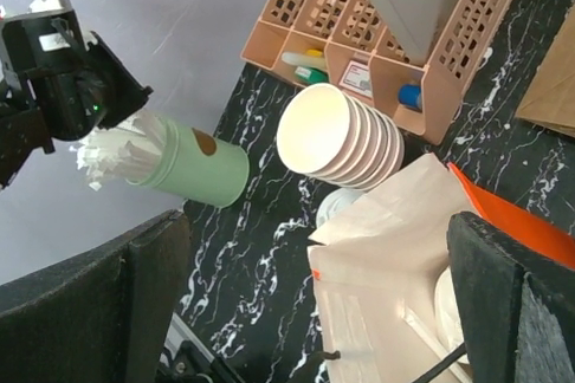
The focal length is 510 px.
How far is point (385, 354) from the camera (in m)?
0.361
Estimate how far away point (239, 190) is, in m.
0.814
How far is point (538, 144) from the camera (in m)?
0.546
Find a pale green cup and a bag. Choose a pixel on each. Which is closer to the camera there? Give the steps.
Pale green cup: at (187, 168), depth ≈ 73.8 cm
Bag: at (408, 263), depth ≈ 41.4 cm
Depths: 41.4 < 73.8
Closer: bag
